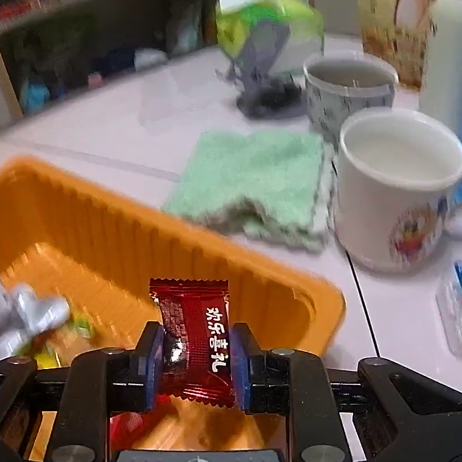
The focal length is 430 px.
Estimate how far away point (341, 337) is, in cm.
25.0
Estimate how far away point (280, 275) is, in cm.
20.7
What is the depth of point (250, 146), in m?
0.356
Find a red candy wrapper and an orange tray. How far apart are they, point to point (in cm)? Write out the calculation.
Red candy wrapper: pixel (193, 306), depth ≈ 14.5 cm
Orange tray: pixel (41, 226), depth ≈ 32.9 cm
Difference in the image plane ≈ 12.9 cm
Depth difference = 32.9 - 14.5 = 18.4 cm
Straight-line distance = √(difference in the image plane² + depth difference²) = √(12.9² + 18.4²) = 22.5 cm
